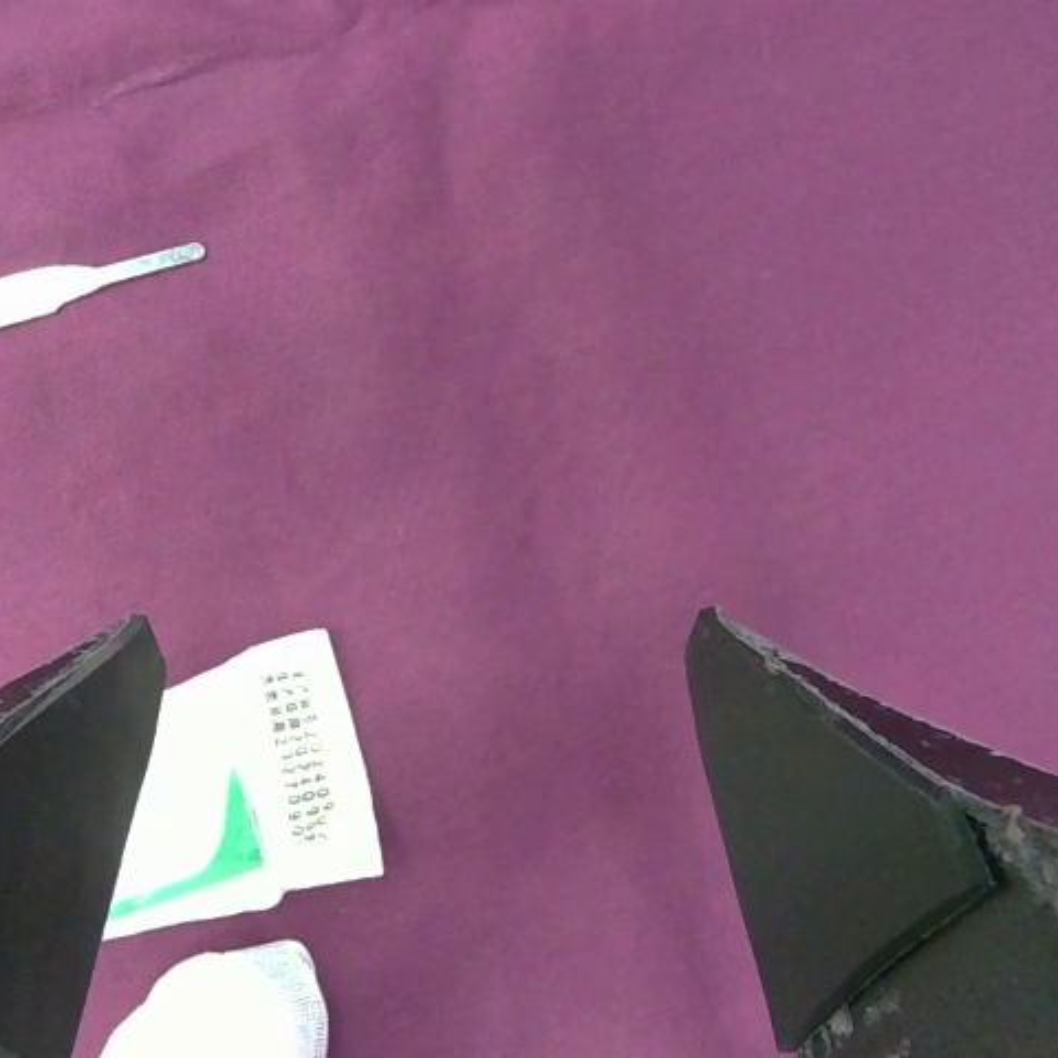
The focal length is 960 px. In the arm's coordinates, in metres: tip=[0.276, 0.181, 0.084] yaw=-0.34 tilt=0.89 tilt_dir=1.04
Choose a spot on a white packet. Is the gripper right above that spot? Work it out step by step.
White packet: at (252, 825)
Where the gripper would land: (352, 598)
Gap right in the image ≈ -0.023 m
Gap up in the image ≈ -0.052 m
Image right, in the arm's axes = (cos(yaw), sin(yaw)) = (cos(-0.34), sin(-0.34)) = (0.943, -0.333)
Image up, in the arm's axes = (-sin(yaw), cos(yaw)) = (0.333, 0.943)
Move = gap right × image right + gap up × image up = -0.023 × (0.943, -0.333) + (-0.052) × (0.333, 0.943) = (-0.039, -0.041) m
Goal = tip + move = (0.276, 0.181) + (-0.039, -0.041) = (0.237, 0.140) m
Distance to move = √((-0.039)² + (-0.041)²) = 0.057 m
Lined up (within 0.02 m)? 0.057 ≥ 0.02, so no
